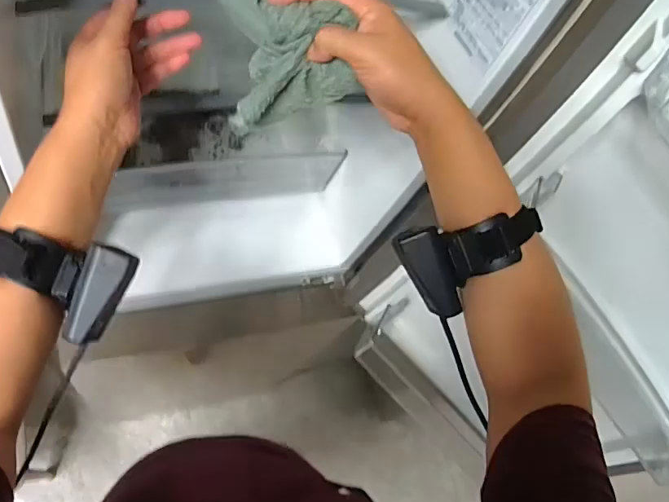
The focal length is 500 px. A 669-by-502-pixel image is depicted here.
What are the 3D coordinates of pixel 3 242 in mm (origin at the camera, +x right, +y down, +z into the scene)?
(-204, -10, 264)

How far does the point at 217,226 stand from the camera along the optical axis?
77.0 centimetres

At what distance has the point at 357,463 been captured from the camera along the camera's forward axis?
1.425 meters

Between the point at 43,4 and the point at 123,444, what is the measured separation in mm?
1236

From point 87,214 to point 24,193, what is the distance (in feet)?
0.155

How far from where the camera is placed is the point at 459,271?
36.5 centimetres

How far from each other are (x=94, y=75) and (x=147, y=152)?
1.573ft

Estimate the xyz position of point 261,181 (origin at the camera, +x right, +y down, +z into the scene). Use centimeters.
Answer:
(-11.9, -11.5, 81.6)

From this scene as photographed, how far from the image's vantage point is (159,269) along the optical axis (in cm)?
72.2

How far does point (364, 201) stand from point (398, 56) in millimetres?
409

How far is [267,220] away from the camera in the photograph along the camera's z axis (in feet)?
2.635

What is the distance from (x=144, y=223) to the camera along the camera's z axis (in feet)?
2.386

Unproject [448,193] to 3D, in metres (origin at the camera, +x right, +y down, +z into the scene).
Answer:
(0.085, -0.043, 0.362)

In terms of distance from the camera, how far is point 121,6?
12.68 inches

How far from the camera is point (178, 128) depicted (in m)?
0.796

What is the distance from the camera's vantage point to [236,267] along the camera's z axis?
771 mm
